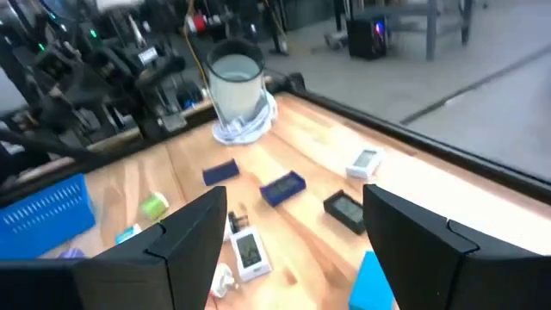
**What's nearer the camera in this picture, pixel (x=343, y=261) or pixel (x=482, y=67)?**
pixel (x=343, y=261)

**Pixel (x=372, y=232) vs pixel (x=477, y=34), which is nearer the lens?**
pixel (x=372, y=232)

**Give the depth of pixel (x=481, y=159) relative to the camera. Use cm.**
36.6

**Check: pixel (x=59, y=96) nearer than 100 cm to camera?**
yes

